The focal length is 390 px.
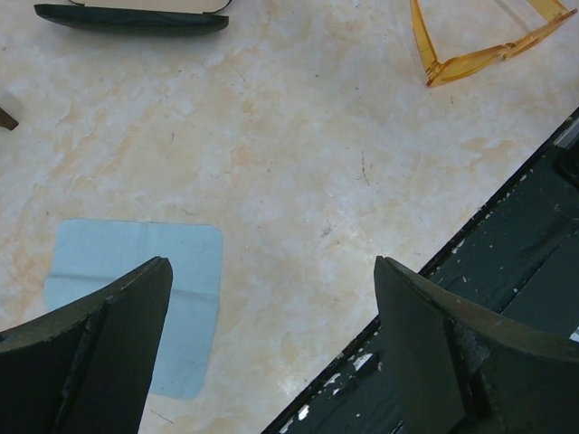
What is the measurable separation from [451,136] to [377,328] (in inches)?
7.48

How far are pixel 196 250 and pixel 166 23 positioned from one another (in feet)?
0.638

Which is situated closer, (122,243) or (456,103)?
(122,243)

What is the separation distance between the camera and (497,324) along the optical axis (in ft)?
0.285

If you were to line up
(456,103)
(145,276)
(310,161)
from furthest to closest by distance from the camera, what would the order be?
(456,103), (310,161), (145,276)

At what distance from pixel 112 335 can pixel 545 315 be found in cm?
35.4

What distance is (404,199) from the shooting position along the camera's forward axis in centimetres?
35.0

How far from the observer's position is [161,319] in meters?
0.136

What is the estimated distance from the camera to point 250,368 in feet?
0.992

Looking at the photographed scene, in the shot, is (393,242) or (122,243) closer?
(122,243)

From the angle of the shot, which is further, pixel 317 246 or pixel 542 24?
pixel 542 24

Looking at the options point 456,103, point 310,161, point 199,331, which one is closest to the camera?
point 199,331

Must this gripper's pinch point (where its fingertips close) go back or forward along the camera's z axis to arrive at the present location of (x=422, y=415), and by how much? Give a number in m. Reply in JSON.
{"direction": "back", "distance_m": 0.044}

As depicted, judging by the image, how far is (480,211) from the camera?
1.180 feet

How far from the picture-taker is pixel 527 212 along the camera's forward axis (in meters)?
0.357

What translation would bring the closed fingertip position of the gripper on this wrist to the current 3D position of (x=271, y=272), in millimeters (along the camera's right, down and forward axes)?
(-8, 26, 173)

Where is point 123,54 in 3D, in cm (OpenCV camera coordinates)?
(-15.4, -15.1, 35.3)

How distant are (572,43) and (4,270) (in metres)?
0.573

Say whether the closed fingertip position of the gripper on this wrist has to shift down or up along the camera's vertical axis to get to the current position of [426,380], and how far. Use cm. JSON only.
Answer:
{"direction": "down", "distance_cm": 2.3}

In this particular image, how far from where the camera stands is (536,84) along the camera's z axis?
39.4 cm

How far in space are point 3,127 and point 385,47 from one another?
35.9cm

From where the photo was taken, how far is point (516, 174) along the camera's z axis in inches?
14.68

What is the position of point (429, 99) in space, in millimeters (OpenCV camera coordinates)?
(132, -111, 377)

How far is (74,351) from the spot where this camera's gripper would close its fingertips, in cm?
8.2

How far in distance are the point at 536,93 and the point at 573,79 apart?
0.046m

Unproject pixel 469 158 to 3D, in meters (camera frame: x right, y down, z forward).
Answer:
(0.166, -0.054, 0.367)

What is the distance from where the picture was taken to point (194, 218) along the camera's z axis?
325mm
